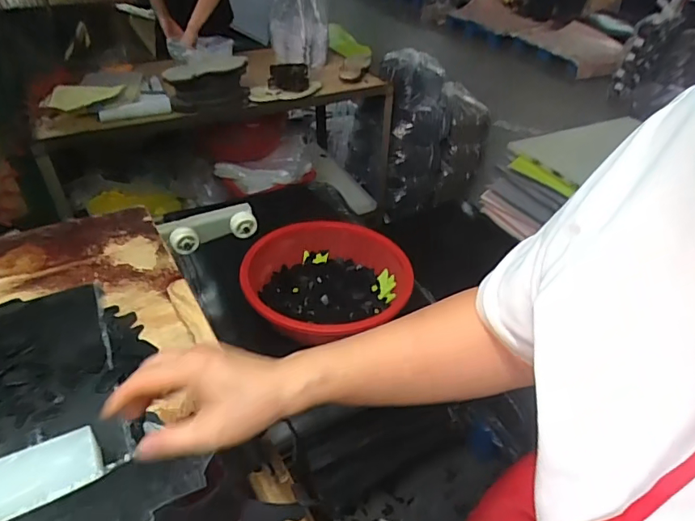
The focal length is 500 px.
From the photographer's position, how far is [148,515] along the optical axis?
376mm

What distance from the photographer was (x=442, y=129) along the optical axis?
80.95 inches

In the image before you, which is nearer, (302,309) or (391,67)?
(302,309)

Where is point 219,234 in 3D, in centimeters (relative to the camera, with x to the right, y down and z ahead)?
(-21.7, -4.5, 84.2)

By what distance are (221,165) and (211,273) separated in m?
0.594

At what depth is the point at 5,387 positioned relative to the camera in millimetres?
506

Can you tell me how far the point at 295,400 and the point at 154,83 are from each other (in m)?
1.434

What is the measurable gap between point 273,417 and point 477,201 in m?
1.804

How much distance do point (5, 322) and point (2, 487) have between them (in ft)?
0.805

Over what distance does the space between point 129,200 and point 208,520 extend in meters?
1.457

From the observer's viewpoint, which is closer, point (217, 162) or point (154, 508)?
point (154, 508)

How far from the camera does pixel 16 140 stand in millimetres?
1341

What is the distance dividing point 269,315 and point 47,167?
0.825 meters

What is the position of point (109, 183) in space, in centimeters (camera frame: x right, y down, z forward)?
(-80.9, -26.3, 168.3)

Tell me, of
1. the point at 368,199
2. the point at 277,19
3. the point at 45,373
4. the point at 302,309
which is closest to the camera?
the point at 45,373

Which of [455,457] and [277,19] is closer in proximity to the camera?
[455,457]

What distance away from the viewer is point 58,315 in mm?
588

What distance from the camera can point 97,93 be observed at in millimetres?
1334

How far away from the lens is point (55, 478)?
0.400 metres

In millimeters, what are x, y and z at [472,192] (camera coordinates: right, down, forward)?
(519, -282, 2048)

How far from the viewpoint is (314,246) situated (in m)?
1.312

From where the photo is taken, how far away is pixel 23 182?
4.751 ft

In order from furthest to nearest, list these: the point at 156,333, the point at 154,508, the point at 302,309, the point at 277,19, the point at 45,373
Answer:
the point at 277,19 → the point at 302,309 → the point at 156,333 → the point at 45,373 → the point at 154,508
